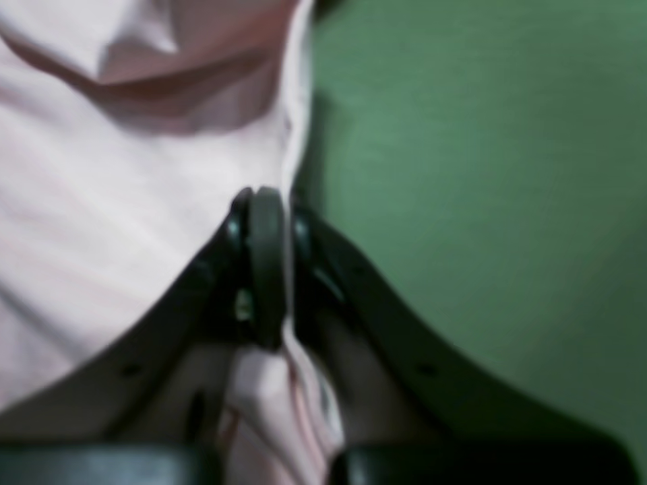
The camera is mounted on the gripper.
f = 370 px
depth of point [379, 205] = 11.0 centimeters
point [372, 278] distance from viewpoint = 8.2 centimeters
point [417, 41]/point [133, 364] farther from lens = Point [417, 41]
